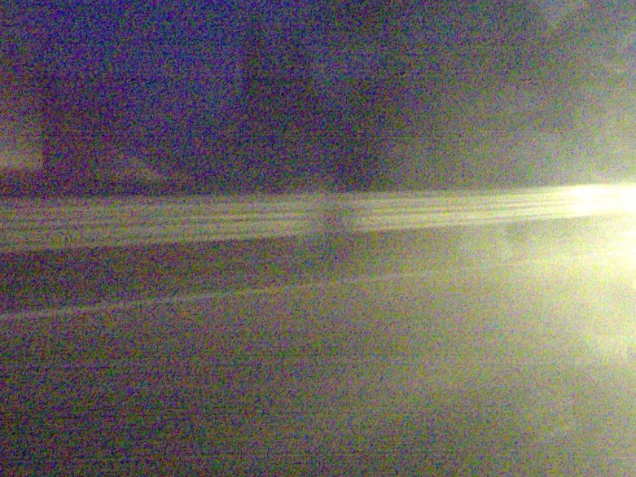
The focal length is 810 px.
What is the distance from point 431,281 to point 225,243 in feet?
14.1

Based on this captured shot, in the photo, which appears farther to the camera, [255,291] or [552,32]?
[552,32]

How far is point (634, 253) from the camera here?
47.0 ft

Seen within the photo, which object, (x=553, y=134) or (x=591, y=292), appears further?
(x=553, y=134)

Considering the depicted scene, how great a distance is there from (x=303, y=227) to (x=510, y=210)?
5.53 metres

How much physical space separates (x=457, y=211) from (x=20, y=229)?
8594 millimetres

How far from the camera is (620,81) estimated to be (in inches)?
1019

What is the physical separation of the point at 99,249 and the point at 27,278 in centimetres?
120

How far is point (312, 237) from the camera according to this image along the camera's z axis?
14.8m

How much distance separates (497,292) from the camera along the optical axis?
9.78 meters

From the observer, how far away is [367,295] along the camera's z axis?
31.7 feet

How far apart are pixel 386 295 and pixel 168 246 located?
5.71 metres

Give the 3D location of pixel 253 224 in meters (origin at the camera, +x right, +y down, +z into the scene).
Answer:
(-1.06, -0.25, 14.04)

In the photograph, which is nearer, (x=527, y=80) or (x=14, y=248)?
(x=14, y=248)

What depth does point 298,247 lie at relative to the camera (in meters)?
14.7

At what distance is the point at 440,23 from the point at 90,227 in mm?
28242

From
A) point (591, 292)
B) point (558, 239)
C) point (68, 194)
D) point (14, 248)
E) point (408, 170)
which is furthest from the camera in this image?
point (408, 170)

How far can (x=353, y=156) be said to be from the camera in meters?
30.8

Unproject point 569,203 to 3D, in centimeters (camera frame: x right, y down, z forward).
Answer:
(608, -81, 1897)

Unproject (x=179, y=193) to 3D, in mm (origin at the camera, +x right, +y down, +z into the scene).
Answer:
(-2196, -718, 13314)

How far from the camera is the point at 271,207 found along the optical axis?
563 inches

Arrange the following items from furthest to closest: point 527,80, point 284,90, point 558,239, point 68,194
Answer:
1. point 284,90
2. point 527,80
3. point 558,239
4. point 68,194

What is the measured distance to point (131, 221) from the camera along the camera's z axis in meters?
12.8
